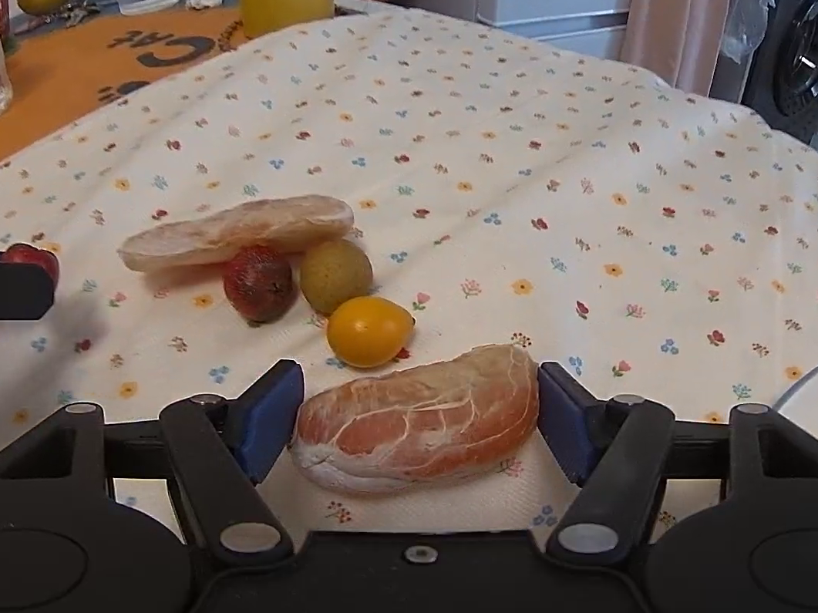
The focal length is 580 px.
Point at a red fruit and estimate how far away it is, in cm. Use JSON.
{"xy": [258, 283], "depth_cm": 19.7}
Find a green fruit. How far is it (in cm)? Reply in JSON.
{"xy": [335, 275], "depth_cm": 20.1}
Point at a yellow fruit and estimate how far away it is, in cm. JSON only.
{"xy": [368, 331], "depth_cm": 18.4}
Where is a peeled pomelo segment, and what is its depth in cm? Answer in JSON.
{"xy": [416, 424], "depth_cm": 12.4}
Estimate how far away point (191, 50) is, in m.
0.428
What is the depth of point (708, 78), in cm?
110.8
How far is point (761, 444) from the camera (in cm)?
7.6
